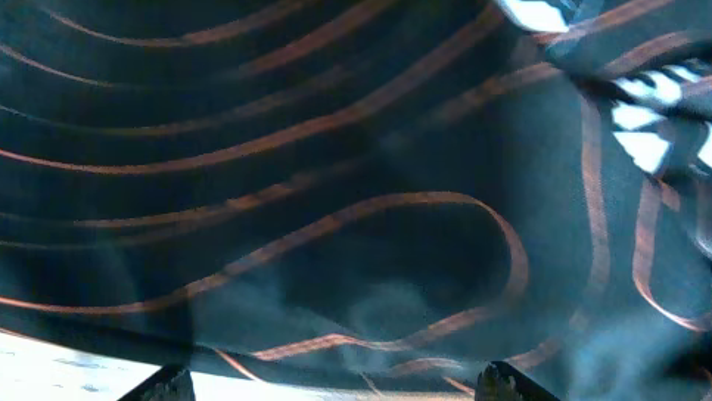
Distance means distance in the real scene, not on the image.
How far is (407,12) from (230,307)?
76 mm

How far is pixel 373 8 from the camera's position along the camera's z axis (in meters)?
0.103

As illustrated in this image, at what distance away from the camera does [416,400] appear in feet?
0.427

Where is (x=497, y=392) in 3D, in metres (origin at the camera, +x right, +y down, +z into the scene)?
(0.026, 0.035, 0.086)

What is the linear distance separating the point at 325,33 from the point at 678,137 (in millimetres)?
101

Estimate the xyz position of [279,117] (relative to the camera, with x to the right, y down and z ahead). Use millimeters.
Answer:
(-16, -18, 102)

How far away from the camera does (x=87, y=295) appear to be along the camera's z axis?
0.321ft

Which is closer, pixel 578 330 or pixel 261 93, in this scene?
pixel 261 93

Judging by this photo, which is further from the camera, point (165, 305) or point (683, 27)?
point (683, 27)

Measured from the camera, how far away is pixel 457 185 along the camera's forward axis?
0.382 ft

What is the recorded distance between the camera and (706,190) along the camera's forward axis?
0.458 ft

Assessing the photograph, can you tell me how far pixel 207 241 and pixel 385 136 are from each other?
0.046 meters

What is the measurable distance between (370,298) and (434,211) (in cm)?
2.6

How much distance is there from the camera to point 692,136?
0.441ft

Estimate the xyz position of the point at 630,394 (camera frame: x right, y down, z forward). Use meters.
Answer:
(0.082, 0.059, 0.144)

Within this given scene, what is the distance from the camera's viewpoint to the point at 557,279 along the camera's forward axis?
0.128m

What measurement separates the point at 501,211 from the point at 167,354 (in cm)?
8.6

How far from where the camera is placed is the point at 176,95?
95 millimetres

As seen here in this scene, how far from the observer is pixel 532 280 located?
0.127 metres

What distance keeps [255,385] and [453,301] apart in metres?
0.054
